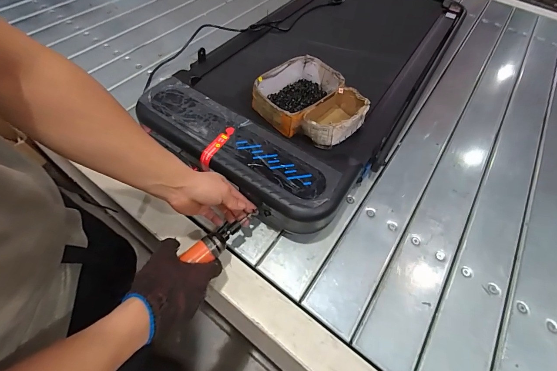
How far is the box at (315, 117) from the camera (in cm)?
66.4
